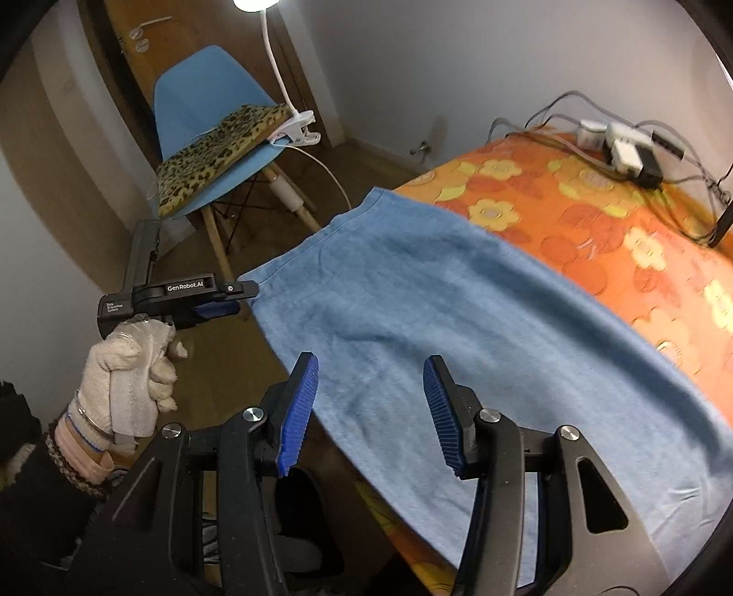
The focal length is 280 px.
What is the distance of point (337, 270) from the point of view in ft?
0.960

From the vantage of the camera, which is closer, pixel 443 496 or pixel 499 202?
pixel 443 496

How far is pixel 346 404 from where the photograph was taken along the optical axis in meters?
0.202

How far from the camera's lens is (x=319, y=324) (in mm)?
255

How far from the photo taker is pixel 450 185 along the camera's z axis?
1.170 feet

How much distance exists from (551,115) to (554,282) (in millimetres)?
473

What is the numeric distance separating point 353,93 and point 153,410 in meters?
1.287

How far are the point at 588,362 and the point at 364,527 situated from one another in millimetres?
521

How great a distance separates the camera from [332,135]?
1343 millimetres

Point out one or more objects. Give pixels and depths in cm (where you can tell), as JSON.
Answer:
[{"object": "blue chair", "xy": [206, 92], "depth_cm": 57.1}, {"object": "clip lamp", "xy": [293, 129], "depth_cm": 47.7}, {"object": "leopard-print cushion", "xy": [216, 142]}, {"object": "orange flowered cover", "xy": [573, 216], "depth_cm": 26.3}]

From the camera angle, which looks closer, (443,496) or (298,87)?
(443,496)

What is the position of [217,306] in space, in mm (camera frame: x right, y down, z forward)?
(-168, 17, 285)

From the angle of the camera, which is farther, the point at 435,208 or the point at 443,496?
the point at 435,208

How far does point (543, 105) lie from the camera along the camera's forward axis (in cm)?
41.0

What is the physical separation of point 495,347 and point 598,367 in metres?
0.089

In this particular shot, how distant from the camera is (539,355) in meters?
0.173

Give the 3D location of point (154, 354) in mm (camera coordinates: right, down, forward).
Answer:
(-190, 56, 194)

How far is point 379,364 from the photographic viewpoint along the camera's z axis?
21.6 cm
